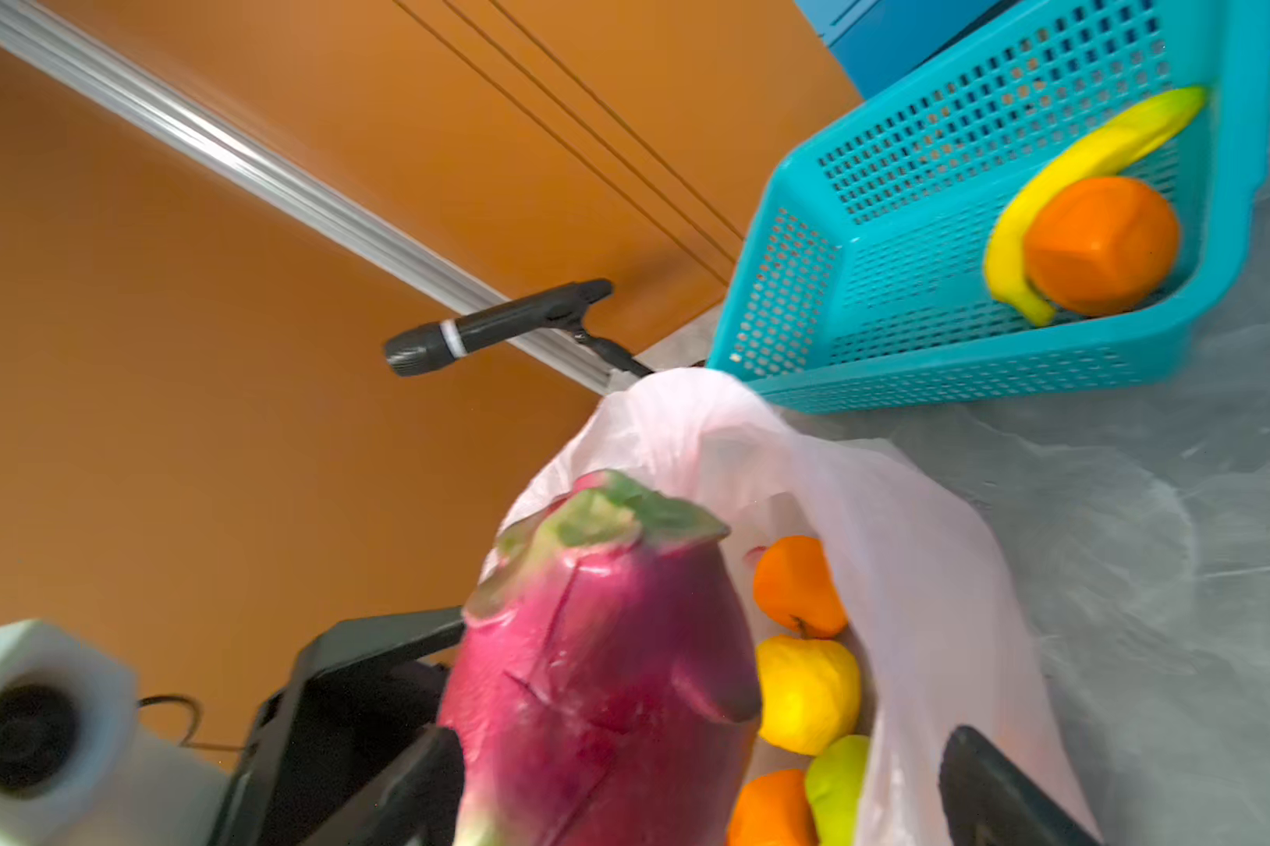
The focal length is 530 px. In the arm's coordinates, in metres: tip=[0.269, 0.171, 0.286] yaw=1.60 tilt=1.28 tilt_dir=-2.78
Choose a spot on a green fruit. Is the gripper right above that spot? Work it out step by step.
Green fruit: pixel (834, 777)
Going straight down, the gripper lands at: (1137, 831)
Error right in the picture ≈ -0.118 m
Error up in the picture ≈ 0.028 m
Picture right, in the arm's axes = (cos(yaw), sin(yaw)) = (cos(1.60), sin(1.60)) = (-0.029, 1.000)
Picture up, in the arm's axes = (-sin(yaw), cos(yaw)) = (-1.000, -0.029)
Move = error right × picture right + error up × picture up = -0.118 × (-0.029, 1.000) + 0.028 × (-1.000, -0.029) = (-0.025, -0.119) m
Target = tip + move = (0.269, 0.171) + (-0.025, -0.119) = (0.244, 0.052) m
Distance to move = √((-0.025)² + (-0.119)²) = 0.122 m
Lined up (within 0.02 m)? 0.122 ≥ 0.02, so no
